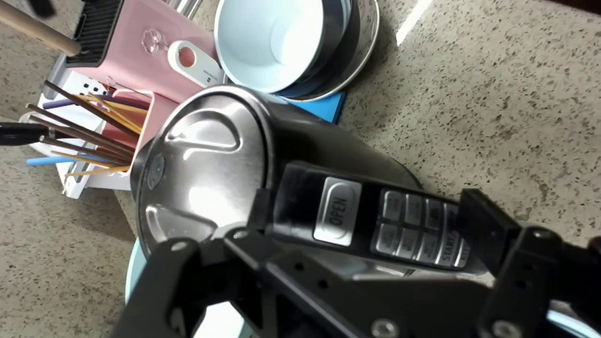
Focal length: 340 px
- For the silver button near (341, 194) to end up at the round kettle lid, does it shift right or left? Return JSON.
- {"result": "left"}
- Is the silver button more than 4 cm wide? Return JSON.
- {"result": false}
